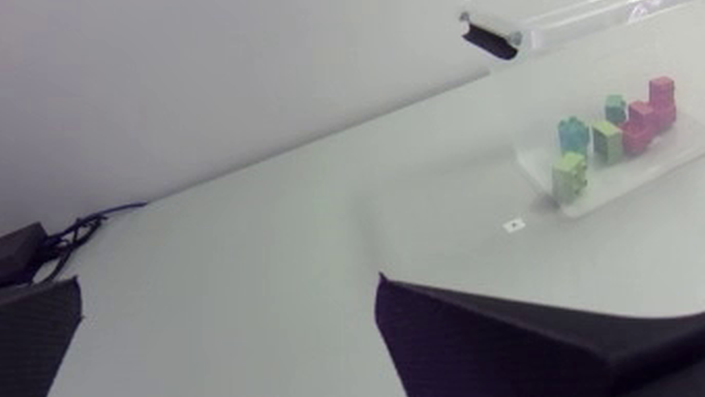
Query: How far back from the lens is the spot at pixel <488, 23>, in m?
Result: The depth is 0.373 m.
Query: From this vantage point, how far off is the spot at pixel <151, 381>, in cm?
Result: It's roughly 37.4 cm from the lens.
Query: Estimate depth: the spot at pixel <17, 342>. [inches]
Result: Somewhere near 2.5 in.
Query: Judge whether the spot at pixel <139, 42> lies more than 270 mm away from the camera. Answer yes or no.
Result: Yes
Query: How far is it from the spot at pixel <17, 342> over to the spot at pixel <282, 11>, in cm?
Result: It's about 66.7 cm.
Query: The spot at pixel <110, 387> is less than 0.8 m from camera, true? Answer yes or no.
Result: Yes
